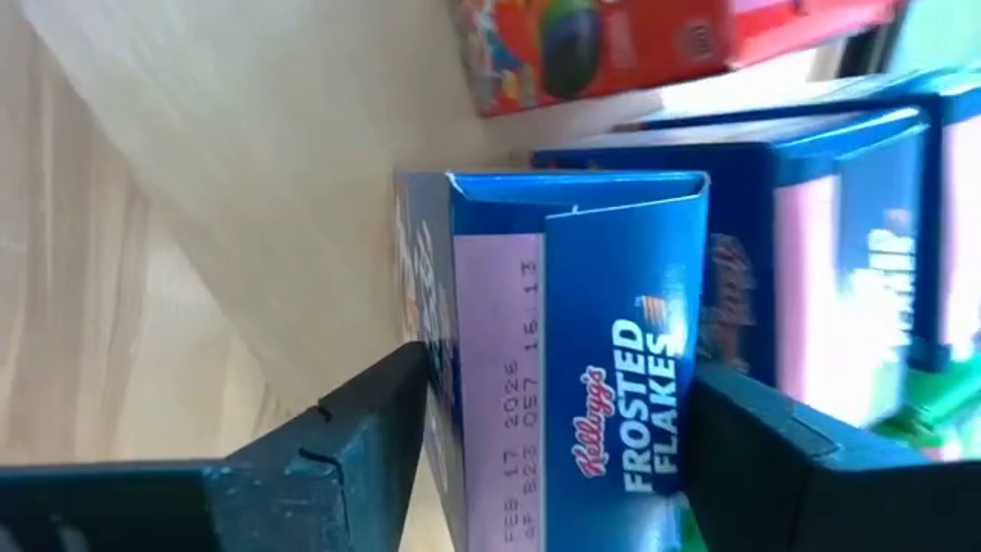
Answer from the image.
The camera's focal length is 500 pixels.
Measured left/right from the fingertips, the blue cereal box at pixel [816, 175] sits 4.8cm to the right.
